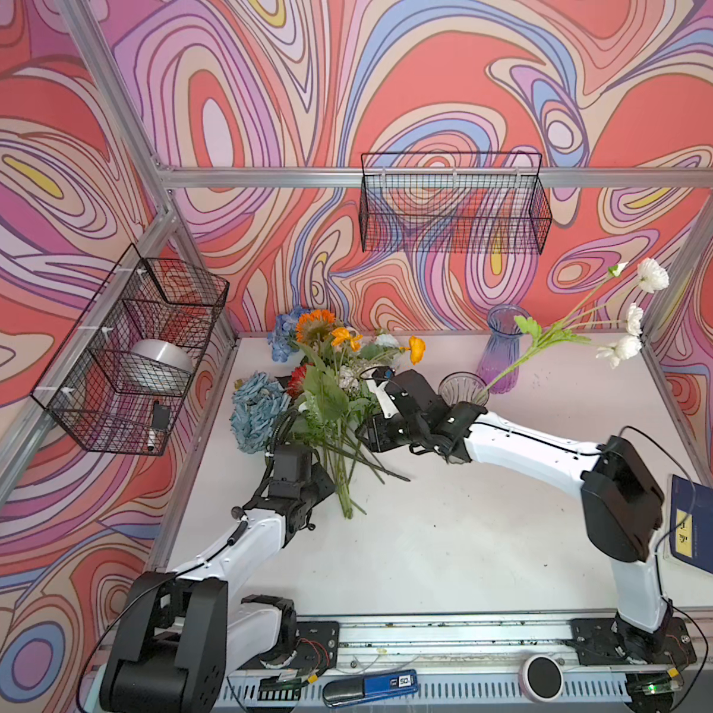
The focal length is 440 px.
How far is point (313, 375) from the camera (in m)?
0.973
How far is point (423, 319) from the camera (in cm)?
125.8
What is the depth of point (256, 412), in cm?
90.0
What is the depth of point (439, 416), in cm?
69.1
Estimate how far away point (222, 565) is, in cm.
48.0
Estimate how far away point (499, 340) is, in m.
0.978
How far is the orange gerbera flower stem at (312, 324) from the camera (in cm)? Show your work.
Actual size ≈ 10.2 cm
Opposite edges: (296, 340), (327, 309)
Size in pixels = sqrt((327 - 296)^2 + (340 - 309)^2) = 44 px
Distance = focal length * actual size / size in pixels = 440 * 10.2 / 44 = 102.0 cm
